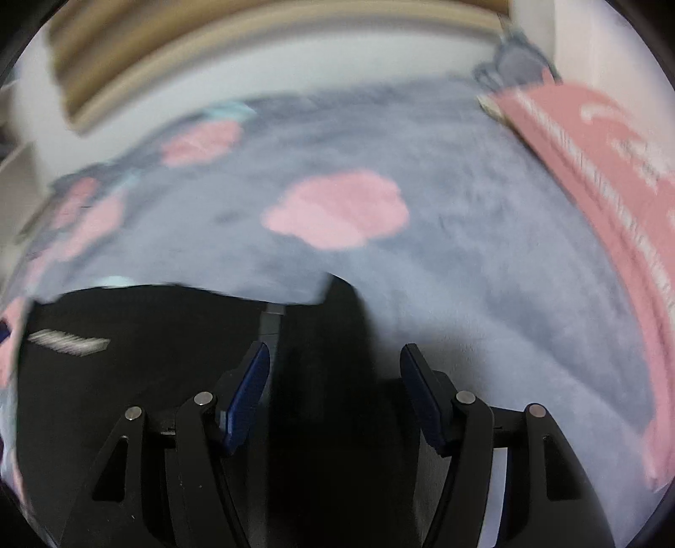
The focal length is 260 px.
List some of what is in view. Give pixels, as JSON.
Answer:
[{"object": "black garment", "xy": [147, 337]}, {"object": "white label", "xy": [68, 342]}]

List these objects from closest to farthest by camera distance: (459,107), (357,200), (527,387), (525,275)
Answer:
(527,387) < (525,275) < (357,200) < (459,107)

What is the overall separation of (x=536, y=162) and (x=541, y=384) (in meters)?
0.349

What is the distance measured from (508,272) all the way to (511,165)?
21.3 cm

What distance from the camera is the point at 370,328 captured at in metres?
0.187

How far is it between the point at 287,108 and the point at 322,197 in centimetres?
35.7

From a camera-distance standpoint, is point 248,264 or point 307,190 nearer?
point 248,264

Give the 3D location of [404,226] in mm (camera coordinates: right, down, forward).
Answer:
(67, -52, 243)

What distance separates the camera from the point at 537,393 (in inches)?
5.19

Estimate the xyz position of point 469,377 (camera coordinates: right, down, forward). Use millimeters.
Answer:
(92, 67, 153)

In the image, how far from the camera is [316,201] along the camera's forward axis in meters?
0.284

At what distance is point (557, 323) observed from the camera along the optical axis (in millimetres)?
158

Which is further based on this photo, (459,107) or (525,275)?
(459,107)

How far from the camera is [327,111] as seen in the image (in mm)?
445

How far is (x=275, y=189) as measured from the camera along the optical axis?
0.312m

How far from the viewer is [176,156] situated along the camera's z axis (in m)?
0.460

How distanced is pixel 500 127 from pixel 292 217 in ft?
1.403

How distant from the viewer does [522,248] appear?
209 millimetres
